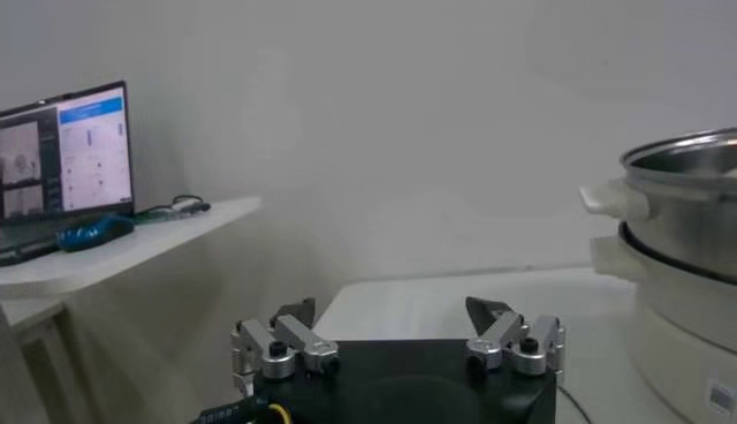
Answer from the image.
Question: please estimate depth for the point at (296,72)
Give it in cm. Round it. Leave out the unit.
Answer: 69

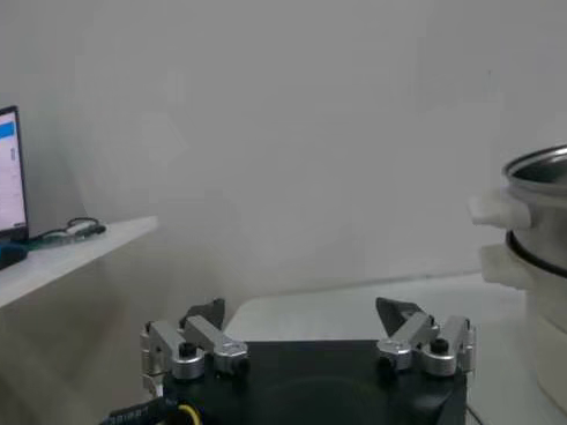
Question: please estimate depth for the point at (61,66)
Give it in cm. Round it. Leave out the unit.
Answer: 75

